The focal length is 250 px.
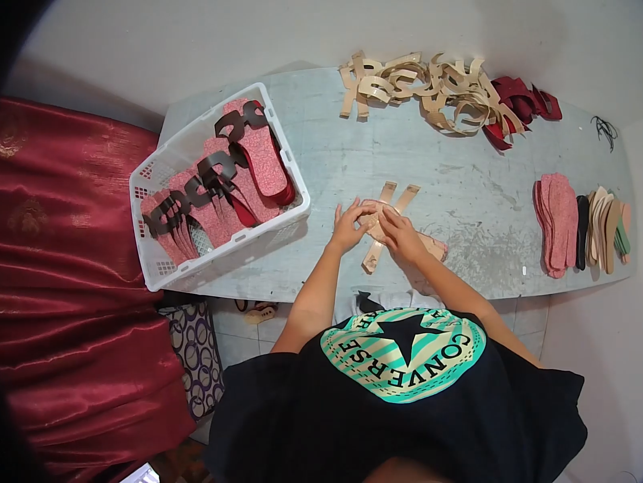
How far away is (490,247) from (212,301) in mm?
1542

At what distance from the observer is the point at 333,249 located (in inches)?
19.53

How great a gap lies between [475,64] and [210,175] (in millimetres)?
749

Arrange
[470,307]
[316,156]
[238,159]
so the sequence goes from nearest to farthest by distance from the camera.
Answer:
[470,307] → [238,159] → [316,156]

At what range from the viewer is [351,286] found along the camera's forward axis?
57.2 centimetres

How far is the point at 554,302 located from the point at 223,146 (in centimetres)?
190.6

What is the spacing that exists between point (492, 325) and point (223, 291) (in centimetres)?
63.0

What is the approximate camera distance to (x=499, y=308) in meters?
1.21

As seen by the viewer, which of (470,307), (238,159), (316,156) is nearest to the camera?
(470,307)

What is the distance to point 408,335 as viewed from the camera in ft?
0.83

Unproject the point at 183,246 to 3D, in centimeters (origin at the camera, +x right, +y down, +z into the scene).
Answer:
(-37.8, 1.4, 60.2)

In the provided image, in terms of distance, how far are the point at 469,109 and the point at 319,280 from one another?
62.4cm

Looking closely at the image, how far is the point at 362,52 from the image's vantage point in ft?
1.76

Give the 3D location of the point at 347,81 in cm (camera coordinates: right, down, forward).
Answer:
(6.1, -46.1, 60.6)

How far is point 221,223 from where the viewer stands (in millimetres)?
575

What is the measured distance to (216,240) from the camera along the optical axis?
1.947 ft

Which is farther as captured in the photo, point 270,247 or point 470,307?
point 270,247

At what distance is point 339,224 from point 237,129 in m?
0.30

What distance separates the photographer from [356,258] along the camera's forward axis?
1.910ft

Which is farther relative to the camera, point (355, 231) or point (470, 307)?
point (355, 231)

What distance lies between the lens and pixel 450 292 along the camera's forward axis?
391mm

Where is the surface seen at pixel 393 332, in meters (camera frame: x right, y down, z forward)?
(0.084, 0.109, 0.273)

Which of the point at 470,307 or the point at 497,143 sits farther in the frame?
the point at 497,143
